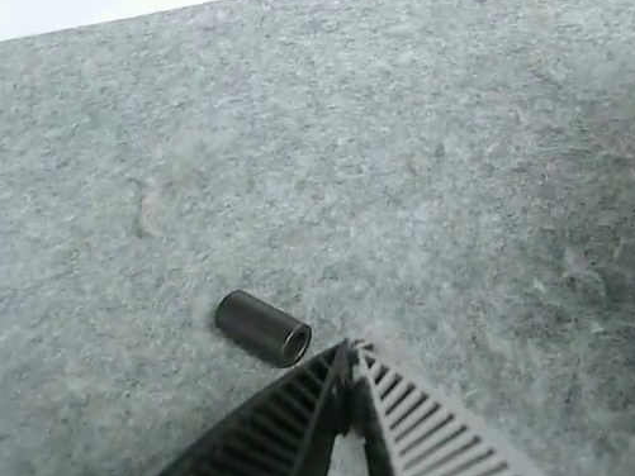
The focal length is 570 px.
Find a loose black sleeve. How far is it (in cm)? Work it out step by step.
Location: (264, 329)
Opposite edges: (218, 306), (304, 353)
Span in pixels = sqrt((304 - 218)^2 + (353 - 306)^2) = 98 px
True span ≈ 3.8 cm
Depth = focal length * true span / span in pixels = 570 * 3.8 / 98 = 22.1 cm
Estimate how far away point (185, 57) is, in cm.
36.1
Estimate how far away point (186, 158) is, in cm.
29.8
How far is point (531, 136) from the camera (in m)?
0.275
